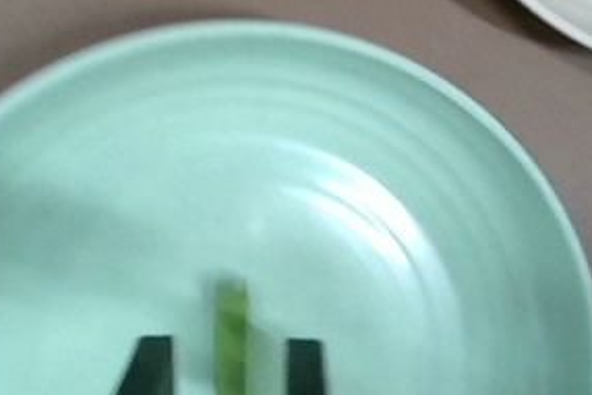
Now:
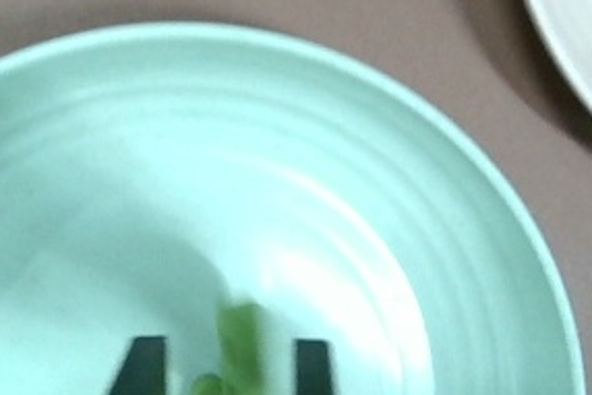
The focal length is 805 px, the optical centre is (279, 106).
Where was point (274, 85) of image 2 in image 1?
[242, 65]
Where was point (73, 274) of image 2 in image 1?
[106, 275]
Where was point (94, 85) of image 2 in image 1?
[79, 106]
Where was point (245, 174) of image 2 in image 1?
[238, 150]
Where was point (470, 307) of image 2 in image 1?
[471, 218]
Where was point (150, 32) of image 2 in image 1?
[116, 48]
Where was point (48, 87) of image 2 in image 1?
[39, 119]
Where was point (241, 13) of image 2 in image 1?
[198, 3]
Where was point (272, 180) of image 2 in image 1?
[263, 149]
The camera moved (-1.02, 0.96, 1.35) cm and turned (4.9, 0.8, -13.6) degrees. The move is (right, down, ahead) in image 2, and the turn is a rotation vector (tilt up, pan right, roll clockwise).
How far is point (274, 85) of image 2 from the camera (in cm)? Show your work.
Same point in image 1: (242, 65)
Lens distortion: small
Corrected for the turn = (242, 65) rotated by (-4.9, -0.8, 13.6) degrees = (233, 124)
Disparity in x = 233 − 274 = -41 px
Pixels from centre = 233 − 279 = -46 px
Depth = (focal length × move right − pixels from centre × move ahead) / disparity = (805 × (-1.02) − (-46) × 1.35) / (-41) = (-821.1 − (-62.1)) / (-41) = -759 / (-41) = 18.5 cm
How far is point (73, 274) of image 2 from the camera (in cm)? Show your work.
Same point in image 1: (106, 275)
Lens distortion: small
Corrected for the turn = (106, 275) rotated by (-4.9, -0.8, 13.6) degrees = (47, 300)
Disparity in x = 47 − 73 = -26 px
Pixels from centre = 47 − 279 = -232 px
Depth = (focal length × move right − pixels from centre × move ahead) / disparity = (805 × (-1.02) − (-232) × 1.35) / (-26) = (-821.1 − (-313.2)) / (-26) = -507.9 / (-26) = 19.5 cm
